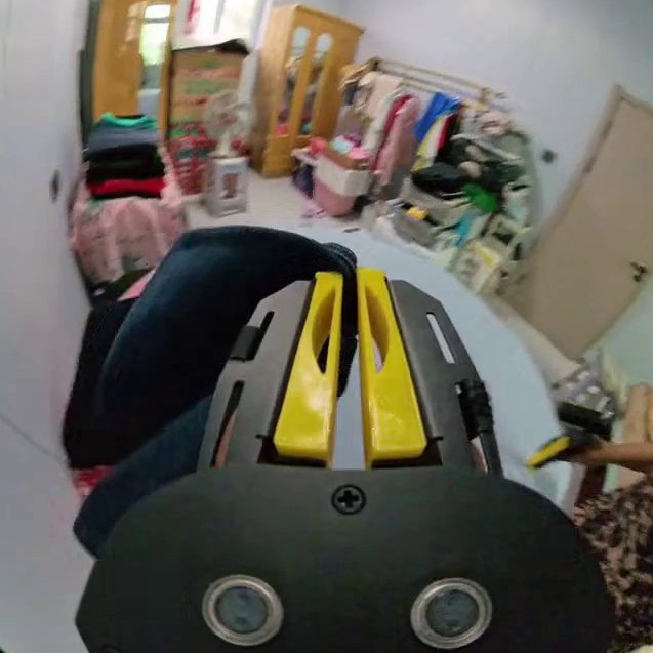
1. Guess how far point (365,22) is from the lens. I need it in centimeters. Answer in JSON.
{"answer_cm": 194.3}
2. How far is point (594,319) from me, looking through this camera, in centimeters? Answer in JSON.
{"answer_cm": 180.3}
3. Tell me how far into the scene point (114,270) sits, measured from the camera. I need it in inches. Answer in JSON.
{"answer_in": 43.1}
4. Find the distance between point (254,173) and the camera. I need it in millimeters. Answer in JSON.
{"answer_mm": 2913}
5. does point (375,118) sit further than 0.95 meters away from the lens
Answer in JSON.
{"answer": true}
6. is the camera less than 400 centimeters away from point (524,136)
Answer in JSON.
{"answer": true}
